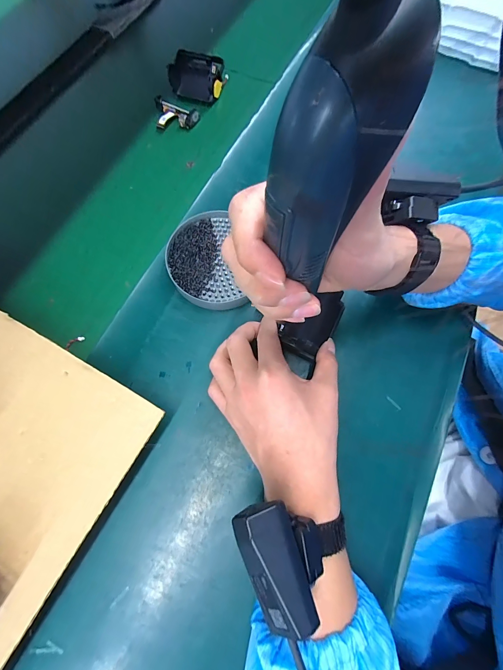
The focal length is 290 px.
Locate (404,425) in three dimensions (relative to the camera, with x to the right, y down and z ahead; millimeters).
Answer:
(154, 91, 296)

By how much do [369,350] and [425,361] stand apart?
59 mm

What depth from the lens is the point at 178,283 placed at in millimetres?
317

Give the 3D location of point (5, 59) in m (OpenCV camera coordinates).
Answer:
(-0.479, -0.537, 0.571)

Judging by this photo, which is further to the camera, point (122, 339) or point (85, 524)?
point (122, 339)

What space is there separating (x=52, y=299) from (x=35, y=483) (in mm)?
200

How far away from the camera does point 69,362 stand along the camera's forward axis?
25.5 cm

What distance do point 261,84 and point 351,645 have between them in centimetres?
64.5

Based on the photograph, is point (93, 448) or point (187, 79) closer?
point (93, 448)

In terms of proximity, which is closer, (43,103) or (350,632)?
(350,632)

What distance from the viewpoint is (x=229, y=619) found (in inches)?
9.66

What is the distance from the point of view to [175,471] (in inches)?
10.87

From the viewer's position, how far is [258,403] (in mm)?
238

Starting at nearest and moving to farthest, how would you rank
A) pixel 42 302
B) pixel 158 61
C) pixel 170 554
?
pixel 170 554
pixel 42 302
pixel 158 61

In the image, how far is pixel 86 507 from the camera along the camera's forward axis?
0.22 m

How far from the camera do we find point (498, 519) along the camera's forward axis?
31.4 cm

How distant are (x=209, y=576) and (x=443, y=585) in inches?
10.24

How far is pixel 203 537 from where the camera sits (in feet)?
0.85

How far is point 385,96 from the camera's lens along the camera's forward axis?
8.7cm

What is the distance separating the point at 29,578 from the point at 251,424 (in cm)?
18.3

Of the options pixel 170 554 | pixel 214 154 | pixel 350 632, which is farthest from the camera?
pixel 214 154

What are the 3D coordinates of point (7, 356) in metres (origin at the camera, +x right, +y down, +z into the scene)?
(-0.213, 0.019, 0.257)

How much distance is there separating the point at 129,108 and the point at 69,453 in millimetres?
703
